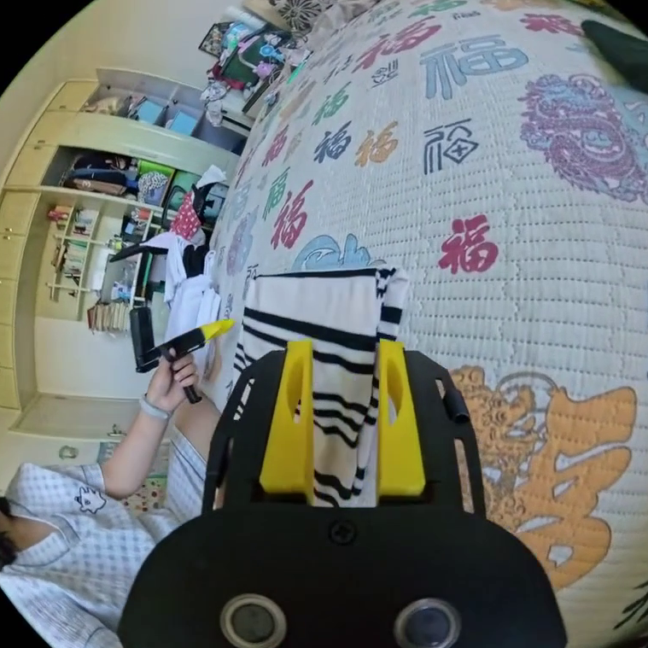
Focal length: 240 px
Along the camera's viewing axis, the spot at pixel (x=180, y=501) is 15.4 inches out.
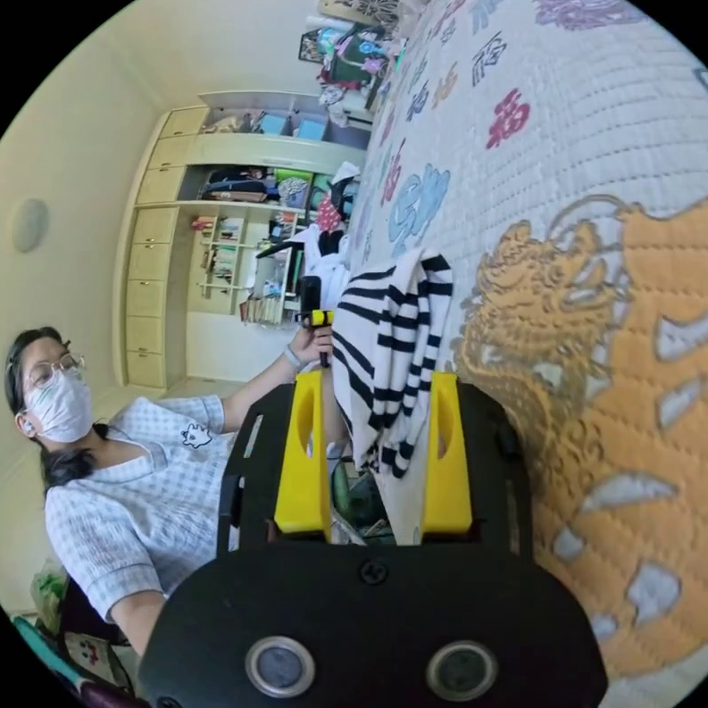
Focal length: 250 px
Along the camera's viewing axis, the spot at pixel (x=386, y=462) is 8.0 inches out.
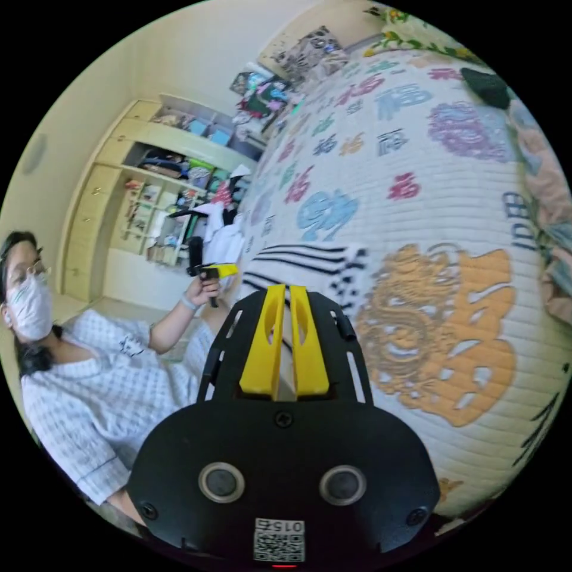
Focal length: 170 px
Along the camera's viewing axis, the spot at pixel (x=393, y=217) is 7.0 inches out.
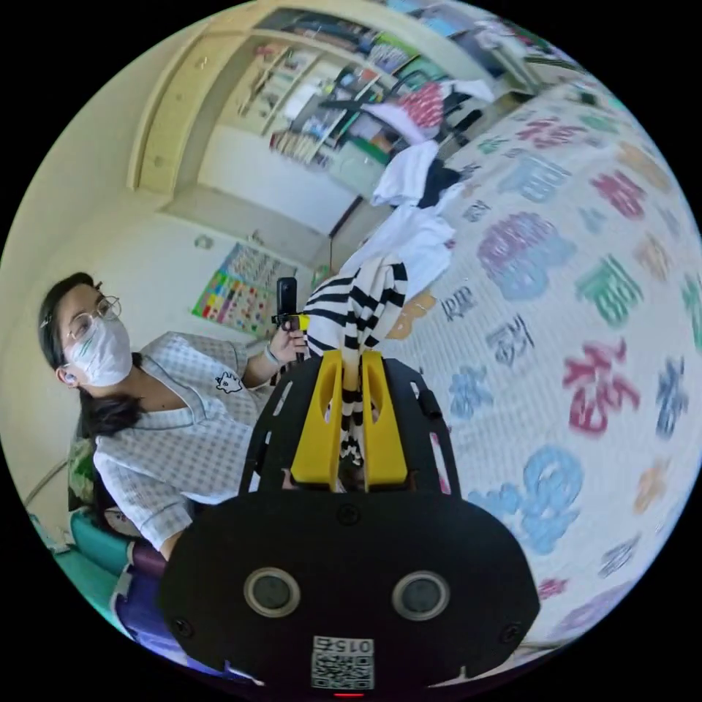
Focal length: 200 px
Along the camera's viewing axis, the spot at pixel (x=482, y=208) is 11.7 inches out.
